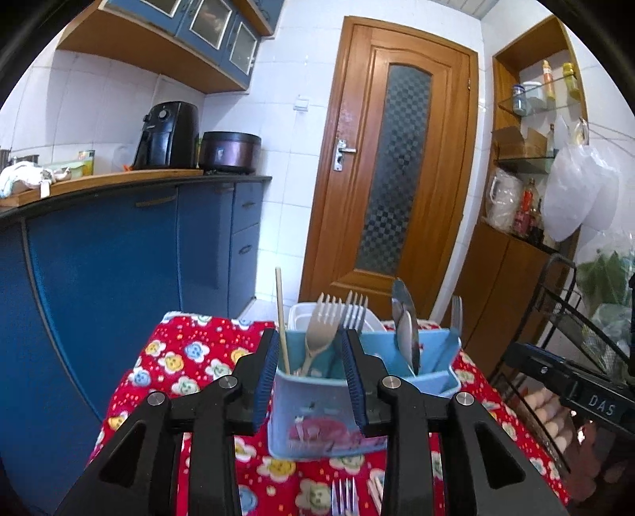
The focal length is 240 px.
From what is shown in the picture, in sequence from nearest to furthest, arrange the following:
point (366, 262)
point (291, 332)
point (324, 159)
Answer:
point (291, 332), point (324, 159), point (366, 262)

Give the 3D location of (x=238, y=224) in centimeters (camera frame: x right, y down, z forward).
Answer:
(-34.5, -22.0, 109.4)

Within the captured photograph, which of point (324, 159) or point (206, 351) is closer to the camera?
point (206, 351)

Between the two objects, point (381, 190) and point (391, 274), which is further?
point (391, 274)

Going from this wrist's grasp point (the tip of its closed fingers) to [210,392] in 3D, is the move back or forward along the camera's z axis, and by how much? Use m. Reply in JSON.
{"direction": "back", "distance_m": 0.061}

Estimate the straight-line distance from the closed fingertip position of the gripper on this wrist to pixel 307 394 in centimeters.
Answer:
6.2

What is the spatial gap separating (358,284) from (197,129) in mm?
1204

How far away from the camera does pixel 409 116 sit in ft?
3.563

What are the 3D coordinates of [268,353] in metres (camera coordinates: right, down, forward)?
(-0.019, 0.035, 0.100)

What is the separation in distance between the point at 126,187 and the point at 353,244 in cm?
118.7

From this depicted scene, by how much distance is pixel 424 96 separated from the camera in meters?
1.019

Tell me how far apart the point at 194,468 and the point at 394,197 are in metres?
1.401

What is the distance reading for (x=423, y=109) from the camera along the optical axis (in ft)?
3.453

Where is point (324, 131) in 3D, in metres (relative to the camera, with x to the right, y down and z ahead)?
(0.062, -0.766, 1.178)

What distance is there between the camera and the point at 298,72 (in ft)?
3.489

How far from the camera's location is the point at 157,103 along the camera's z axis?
80.4cm

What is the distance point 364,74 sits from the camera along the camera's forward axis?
102.3 centimetres

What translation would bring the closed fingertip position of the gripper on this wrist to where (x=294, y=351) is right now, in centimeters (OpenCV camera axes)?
(-1.6, 3.6, 8.2)

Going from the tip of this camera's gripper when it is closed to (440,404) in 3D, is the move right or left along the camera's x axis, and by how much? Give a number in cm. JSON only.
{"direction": "right", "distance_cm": 4.4}

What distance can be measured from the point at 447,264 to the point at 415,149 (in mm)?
703

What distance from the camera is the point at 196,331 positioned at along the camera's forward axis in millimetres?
370

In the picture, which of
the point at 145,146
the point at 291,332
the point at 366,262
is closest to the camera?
the point at 291,332

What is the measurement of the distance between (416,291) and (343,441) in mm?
1381

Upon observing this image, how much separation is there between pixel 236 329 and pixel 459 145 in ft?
4.736

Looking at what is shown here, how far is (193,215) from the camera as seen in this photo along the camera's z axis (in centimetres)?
71.2

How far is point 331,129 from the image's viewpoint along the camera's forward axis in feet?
3.839

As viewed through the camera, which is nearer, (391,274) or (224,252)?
(224,252)
